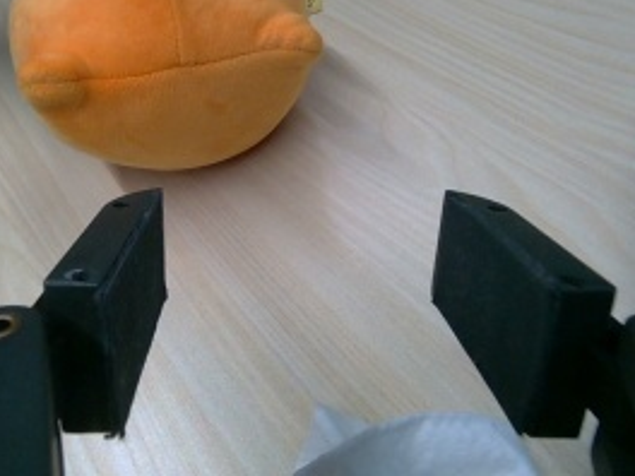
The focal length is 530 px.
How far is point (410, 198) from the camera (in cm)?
21.6
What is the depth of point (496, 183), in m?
0.212
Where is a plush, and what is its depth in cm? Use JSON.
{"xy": [167, 46], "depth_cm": 18.2}
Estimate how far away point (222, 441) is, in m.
0.170
